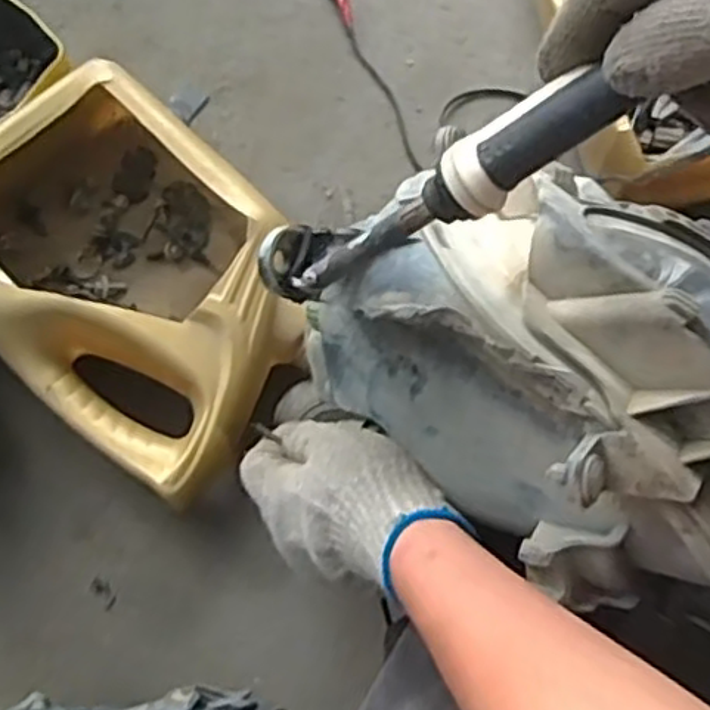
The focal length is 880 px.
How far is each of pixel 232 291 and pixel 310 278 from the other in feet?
0.696

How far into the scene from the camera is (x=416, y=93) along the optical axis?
2.417 ft

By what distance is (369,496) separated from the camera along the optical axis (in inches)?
17.15

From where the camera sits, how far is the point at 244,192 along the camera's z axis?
0.624 m

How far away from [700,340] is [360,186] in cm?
39.8

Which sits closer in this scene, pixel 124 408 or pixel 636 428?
pixel 636 428

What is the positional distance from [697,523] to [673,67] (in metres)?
0.191

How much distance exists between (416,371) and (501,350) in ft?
0.197

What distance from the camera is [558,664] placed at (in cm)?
30.5

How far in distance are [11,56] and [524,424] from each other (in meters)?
0.573

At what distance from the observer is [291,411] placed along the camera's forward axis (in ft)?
2.003

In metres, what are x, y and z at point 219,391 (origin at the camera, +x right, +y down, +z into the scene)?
(-0.090, 0.024, 0.586)

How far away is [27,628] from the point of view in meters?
0.626

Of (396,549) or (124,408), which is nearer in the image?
(396,549)

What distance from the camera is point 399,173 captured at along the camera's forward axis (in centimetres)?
71.6

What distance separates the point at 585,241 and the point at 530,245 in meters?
0.027

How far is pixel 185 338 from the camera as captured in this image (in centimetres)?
58.8

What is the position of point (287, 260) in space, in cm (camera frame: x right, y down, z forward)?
(-3.2, -4.6, 41.8)

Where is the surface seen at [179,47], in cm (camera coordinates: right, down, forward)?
(-15.7, -27.4, 76.6)

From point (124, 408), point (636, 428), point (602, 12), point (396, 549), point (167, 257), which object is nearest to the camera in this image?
point (602, 12)

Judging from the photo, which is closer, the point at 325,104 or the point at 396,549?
the point at 396,549

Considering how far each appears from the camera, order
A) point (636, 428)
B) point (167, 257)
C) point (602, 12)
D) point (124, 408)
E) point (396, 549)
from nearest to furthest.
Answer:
point (602, 12)
point (636, 428)
point (396, 549)
point (124, 408)
point (167, 257)

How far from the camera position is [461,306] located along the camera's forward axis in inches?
15.56
